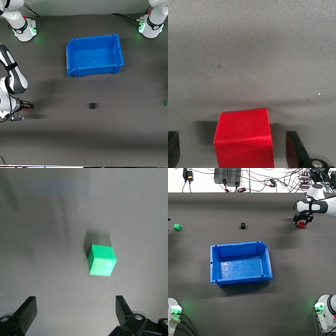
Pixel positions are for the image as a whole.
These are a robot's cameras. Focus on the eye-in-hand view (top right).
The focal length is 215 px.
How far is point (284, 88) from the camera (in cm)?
15.6
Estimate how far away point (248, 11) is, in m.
0.14
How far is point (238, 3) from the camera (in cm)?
14.0
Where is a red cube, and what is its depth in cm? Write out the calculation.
Location: (245, 145)
Endpoints: (215, 150), (272, 144)
Apparent size = √((272 - 215)² + (150 - 144)²) = 57 px
True size ≈ 3.4 cm
Distance = focal length · true size / apparent size = 215 · 3.4 / 57 = 12.8 cm
